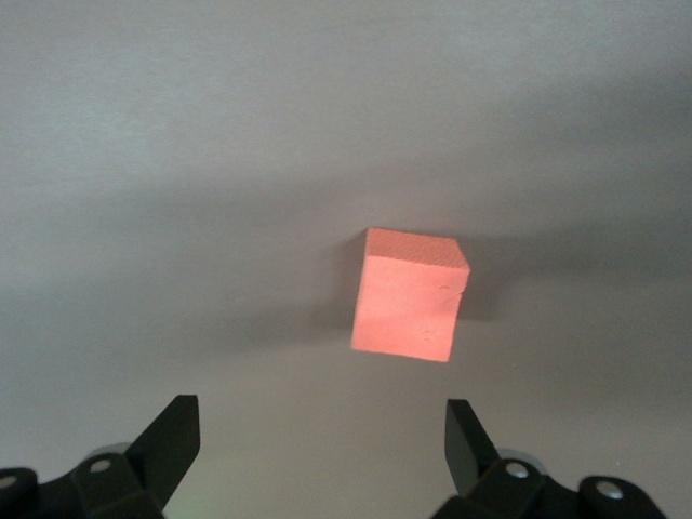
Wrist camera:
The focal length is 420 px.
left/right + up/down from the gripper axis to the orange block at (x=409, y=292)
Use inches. It's 1.7 in right and 1.6 in up.
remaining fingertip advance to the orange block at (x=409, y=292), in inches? 3.0 in ahead.
